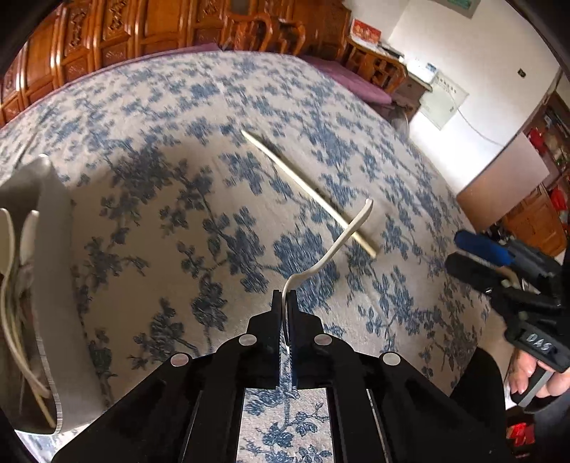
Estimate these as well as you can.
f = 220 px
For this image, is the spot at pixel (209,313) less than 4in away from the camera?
No
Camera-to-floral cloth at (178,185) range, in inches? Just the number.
6.8
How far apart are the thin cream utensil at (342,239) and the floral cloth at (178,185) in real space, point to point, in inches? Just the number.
5.9
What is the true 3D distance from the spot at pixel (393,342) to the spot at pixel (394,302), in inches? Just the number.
1.5
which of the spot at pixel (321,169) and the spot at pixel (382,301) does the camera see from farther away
spot at pixel (321,169)
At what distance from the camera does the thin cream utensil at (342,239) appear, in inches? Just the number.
7.2
